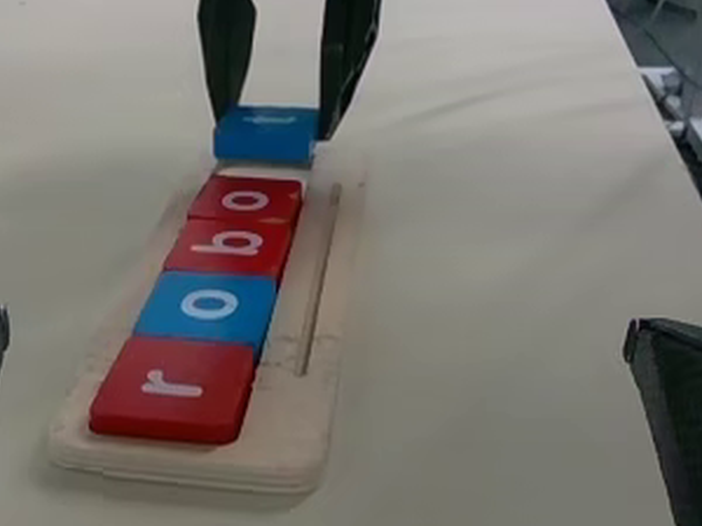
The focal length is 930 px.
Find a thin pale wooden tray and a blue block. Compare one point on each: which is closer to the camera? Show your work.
Thin pale wooden tray: pixel (281, 450), depth ≈ 21.3 cm
Blue block: pixel (193, 305), depth ≈ 25.8 cm
Compare the depths: 21.3 < 25.8
Answer: thin pale wooden tray
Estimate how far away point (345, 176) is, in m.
0.342
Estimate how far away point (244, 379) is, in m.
0.229
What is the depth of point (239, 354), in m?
0.238
